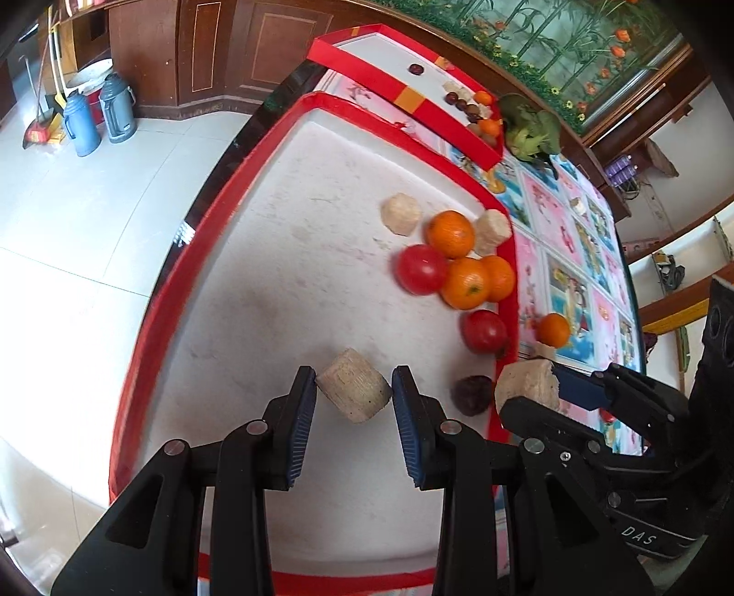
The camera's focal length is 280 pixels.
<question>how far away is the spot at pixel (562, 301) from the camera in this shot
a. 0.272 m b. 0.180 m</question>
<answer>a.</answer>
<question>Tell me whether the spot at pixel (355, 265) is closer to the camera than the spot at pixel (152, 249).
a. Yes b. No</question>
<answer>a.</answer>
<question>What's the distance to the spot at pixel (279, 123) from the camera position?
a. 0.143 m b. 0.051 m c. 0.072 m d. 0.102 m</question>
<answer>a.</answer>
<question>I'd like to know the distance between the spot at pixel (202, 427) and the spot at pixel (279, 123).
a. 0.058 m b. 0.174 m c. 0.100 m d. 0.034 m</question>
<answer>b.</answer>
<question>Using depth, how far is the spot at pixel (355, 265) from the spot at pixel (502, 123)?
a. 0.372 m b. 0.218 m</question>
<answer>a.</answer>
